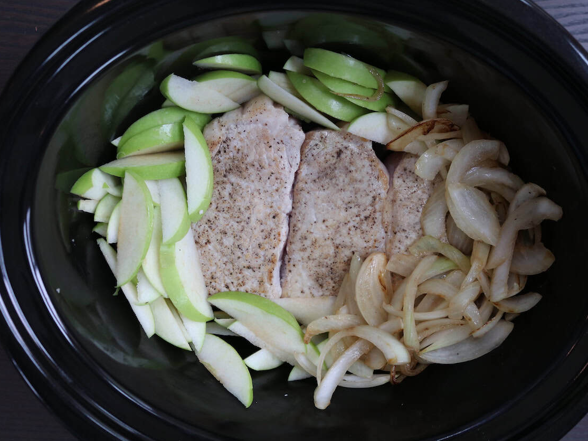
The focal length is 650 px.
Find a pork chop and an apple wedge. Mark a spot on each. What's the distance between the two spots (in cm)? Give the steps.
Pork chop: at (249, 198), depth ≈ 43.0 cm
Apple wedge: at (134, 227), depth ≈ 40.5 cm
Offset in the image plane ≈ 7.1 cm
Depth offset = 43.0 − 40.5 = 2.5 cm
Distance = √(offset in the image plane² + depth offset²) = √(7.1² + 2.5²) = 7.5 cm
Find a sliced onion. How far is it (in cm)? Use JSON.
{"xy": [470, 346], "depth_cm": 40.9}
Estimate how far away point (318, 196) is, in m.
0.431
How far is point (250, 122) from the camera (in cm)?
42.3
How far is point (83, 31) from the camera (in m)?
0.340
